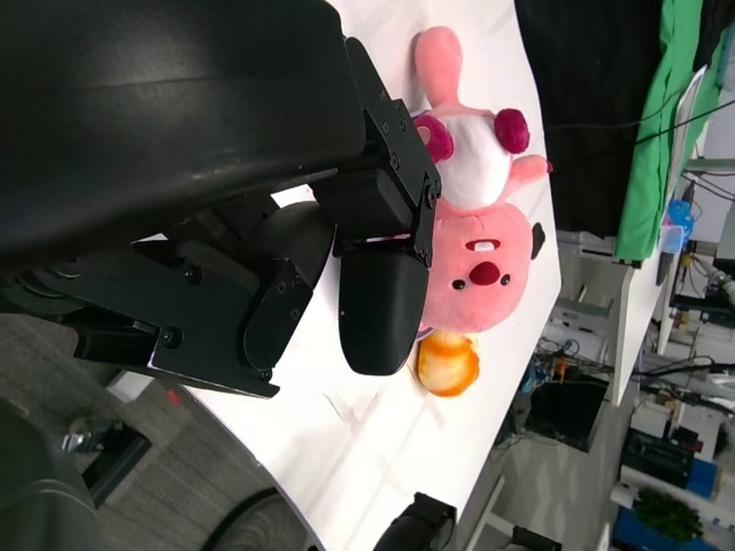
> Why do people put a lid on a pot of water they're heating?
A lid keeps heat in, so the water boils faster.
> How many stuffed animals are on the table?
There is one stuffed animal on the table.
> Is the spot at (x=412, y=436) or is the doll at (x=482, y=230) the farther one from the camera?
the spot at (x=412, y=436)
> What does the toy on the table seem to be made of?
It seems to be made of soft plush fabric.
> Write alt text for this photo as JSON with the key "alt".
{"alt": "A black robot gripper over a white table with a pink stuffed animal and a bread-like item, in a cluttered room"}
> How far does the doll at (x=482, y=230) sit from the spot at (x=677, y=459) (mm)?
5492mm
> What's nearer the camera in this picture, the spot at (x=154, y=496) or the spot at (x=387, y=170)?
the spot at (x=387, y=170)
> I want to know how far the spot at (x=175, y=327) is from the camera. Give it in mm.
85mm
